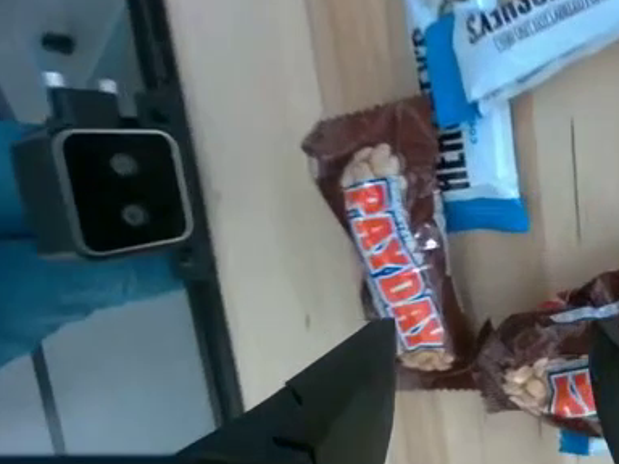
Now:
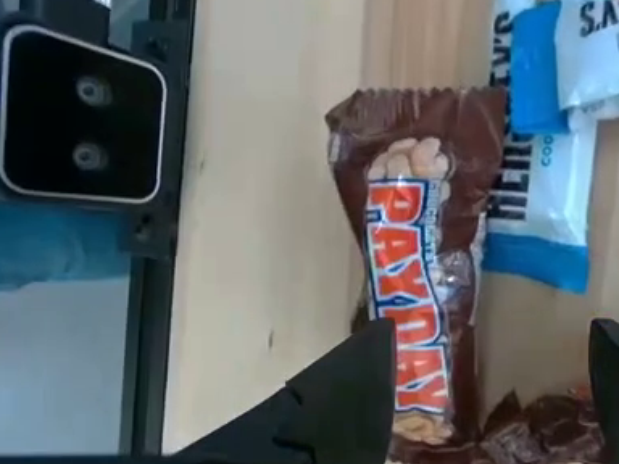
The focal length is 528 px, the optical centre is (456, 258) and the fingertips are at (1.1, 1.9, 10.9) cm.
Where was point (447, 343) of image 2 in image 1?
[432, 293]
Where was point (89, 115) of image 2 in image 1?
[125, 183]
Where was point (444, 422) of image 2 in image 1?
[445, 352]
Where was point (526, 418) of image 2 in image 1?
[498, 335]
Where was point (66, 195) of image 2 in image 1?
[128, 248]
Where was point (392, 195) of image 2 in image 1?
[363, 194]
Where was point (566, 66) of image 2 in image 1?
[465, 69]
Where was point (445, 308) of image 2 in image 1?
[424, 268]
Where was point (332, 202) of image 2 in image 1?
[322, 206]
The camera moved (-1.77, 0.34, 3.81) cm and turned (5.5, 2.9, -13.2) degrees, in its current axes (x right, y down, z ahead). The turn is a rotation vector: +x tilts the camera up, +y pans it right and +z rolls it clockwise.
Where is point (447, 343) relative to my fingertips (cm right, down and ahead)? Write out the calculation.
Same point in image 1: (432, 293)
Lens distortion: small
With the camera's turn undone = (432, 293) rotated by (-5.5, -2.9, 13.2) degrees = (392, 335)
Disparity in x = 392 − 447 = -55 px
Pixels from centre = 392 − 456 = -64 px
Depth = (focal length × move right − pixels from centre × move ahead) / disparity = (528 × (-1.77) − (-64) × 3.81) / (-55) = (-934.56 − (-243.84)) / (-55) = -690.72 / (-55) = 12.6 cm
Right of the camera = (x − centre x) × depth / focal length = (447 − 456) × 12.6 / 528 = -0.2 cm
Down from the camera = (y − centre y) × depth / focal length = (343 − 258) × 12.6 / 528 = 2.0 cm
Offset = (right, down, depth) − fingertips = (-0.2, 2.0, 12.6) − (1.1, 1.9, 10.9) = (-1.3, 0.1, 1.7) cm
Is that point where the fingertips would close? no
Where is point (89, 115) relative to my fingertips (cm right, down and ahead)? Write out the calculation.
Same point in image 1: (125, 183)
Lens distortion: small
With the camera's turn undone = (125, 183) rotated by (-5.5, -2.9, 13.2) degrees = (113, 155)
Disparity in y = 155 − 115 = 40 px
Pixels from centre = 155 − 258 = -103 px
Depth = (focal length × move down − pixels from centre × move ahead) / disparity = (528 × 0.34 − (-103) × 3.81) / 40 = (179.52 − (-392.43)) / 40 = 571.95 / 40 = 14.3 cm
Right of the camera ≈ -10.1 cm
Down from the camera ≈ -3.9 cm
Offset = (right, down, depth) − fingertips = (-10.1, -3.9, 14.3) − (1.1, 1.9, 10.9) = (-11.2, -5.8, 3.4) cm
Is that point where the fingertips would close? no
